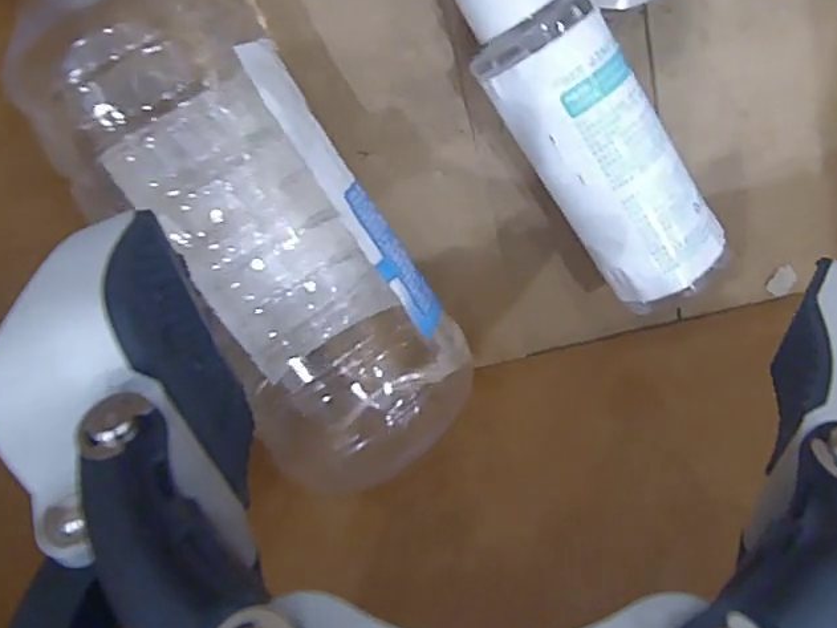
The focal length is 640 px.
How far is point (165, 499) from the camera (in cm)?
7.6
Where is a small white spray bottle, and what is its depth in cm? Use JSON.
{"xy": [555, 75], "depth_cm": 16.7}
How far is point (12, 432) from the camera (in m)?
0.08
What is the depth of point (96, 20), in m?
0.14
